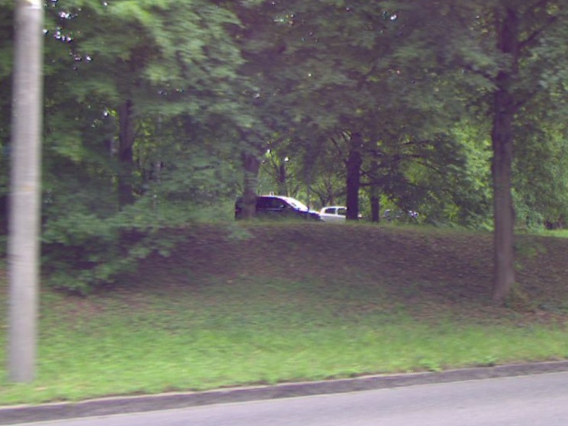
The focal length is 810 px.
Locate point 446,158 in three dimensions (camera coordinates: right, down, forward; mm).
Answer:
(6524, -2106, 33021)

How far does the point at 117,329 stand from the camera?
11016mm

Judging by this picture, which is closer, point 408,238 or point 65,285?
point 65,285

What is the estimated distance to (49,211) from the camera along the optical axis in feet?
40.0

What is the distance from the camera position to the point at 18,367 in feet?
26.7

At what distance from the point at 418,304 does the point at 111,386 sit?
26.2 feet

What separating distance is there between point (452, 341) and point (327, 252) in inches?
225

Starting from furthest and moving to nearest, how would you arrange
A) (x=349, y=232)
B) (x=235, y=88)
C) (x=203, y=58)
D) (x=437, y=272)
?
1. (x=349, y=232)
2. (x=437, y=272)
3. (x=235, y=88)
4. (x=203, y=58)

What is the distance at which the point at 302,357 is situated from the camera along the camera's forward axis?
9.54m

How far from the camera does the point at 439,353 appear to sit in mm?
10422

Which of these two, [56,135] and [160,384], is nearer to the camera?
[160,384]

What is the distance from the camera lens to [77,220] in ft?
39.7

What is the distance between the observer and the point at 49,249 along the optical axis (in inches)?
493

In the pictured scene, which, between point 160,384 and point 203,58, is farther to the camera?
point 203,58

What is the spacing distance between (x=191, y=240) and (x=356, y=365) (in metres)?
6.60

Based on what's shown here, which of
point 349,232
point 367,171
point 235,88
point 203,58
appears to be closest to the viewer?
point 203,58

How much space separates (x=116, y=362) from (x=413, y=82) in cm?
649

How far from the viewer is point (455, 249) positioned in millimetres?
18937

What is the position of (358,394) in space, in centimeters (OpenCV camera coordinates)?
(80, 188, 869)

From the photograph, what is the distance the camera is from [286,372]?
29.9ft

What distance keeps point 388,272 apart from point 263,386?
8.05m

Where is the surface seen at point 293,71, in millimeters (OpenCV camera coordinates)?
(144, -2286, 13746)

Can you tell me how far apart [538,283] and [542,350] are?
688 cm
